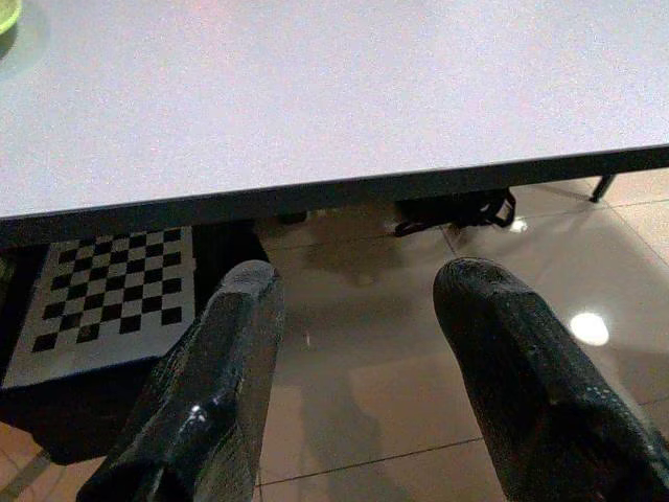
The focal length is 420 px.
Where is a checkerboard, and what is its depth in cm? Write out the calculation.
Location: (112, 303)
Edges: (26, 316), (194, 293)
Span in the image = sqrt((194 - 26)**2 + (316 - 293)**2) = 170 px
Physical span ~ 26.6 cm
Depth = focal length * physical span / span in the image = 420 * 26.6 / 170 = 65.7 cm
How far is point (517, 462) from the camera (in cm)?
6.8
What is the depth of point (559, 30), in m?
0.26
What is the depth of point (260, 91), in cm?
21.8
